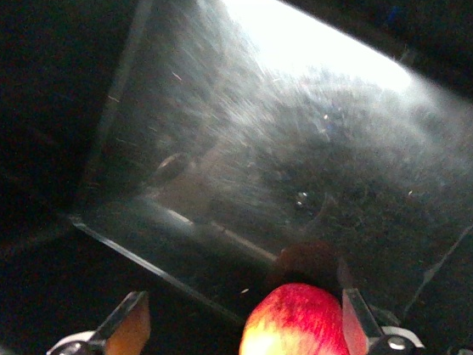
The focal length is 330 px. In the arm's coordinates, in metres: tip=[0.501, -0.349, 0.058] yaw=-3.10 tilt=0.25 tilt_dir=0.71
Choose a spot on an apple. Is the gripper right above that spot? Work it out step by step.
Apple: at (293, 332)
Spot straight below the gripper: (273, 237)
Offset right in the picture ≈ 0.021 m
Offset up in the picture ≈ -0.034 m
Picture right, in the arm's axes = (cos(yaw), sin(yaw)) = (cos(-3.10), sin(-3.10)) = (-0.999, -0.042)
Picture up, in the arm's axes = (-sin(yaw), cos(yaw)) = (0.042, -0.999)
Move = offset right × picture right + offset up × picture up = 0.021 × (-0.999, -0.042) + (-0.034) × (0.042, -0.999) = (-0.022, 0.033) m
New position = tip + move = (0.501, -0.349) + (-0.022, 0.033) = (0.479, -0.316) m
Length of the move = √((-0.022)² + 0.033²) = 0.040 m
Lined up (within 0.02 m)? 0.040 ≥ 0.02, so no
